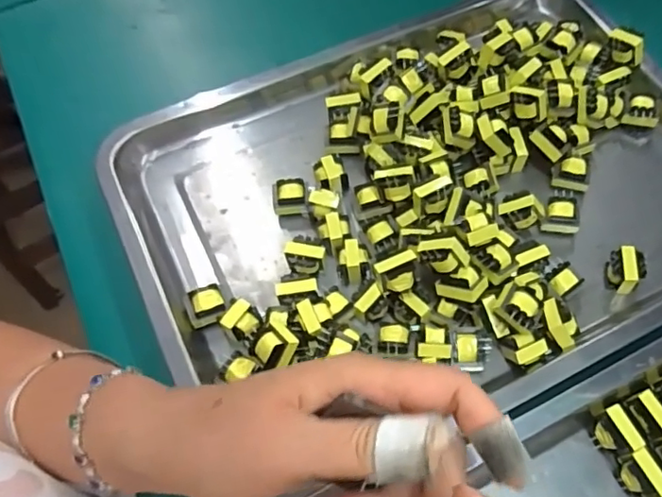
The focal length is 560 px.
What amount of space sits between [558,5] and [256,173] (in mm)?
287

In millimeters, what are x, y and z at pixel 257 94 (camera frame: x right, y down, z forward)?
(-51, -111, 432)

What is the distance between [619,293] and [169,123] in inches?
12.72

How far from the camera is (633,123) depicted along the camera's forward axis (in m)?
0.39

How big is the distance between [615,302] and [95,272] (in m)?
0.32

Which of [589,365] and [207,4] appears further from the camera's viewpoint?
[207,4]

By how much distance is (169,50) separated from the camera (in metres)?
0.50

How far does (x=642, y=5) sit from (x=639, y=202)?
296 mm

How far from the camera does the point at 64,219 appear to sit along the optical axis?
401 millimetres

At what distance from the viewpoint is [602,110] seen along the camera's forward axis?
376 millimetres

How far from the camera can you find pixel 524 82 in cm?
38.0

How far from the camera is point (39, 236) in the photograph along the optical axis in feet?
4.24

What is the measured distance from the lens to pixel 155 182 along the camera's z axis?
41.1cm

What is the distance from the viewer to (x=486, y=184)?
0.36 metres

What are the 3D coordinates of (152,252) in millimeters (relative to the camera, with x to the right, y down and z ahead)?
(-113, 4, 383)

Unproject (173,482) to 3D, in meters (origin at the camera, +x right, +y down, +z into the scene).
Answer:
(-0.055, 0.083, 0.202)

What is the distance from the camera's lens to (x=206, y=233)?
0.38 metres

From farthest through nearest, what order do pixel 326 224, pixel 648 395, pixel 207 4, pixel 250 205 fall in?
1. pixel 207 4
2. pixel 250 205
3. pixel 326 224
4. pixel 648 395

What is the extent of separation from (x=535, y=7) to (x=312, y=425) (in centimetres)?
41.3

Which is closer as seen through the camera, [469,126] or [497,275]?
[497,275]

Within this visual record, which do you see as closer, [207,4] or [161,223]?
[161,223]

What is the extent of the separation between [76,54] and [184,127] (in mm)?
150

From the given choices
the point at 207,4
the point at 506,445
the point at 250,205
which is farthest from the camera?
the point at 207,4
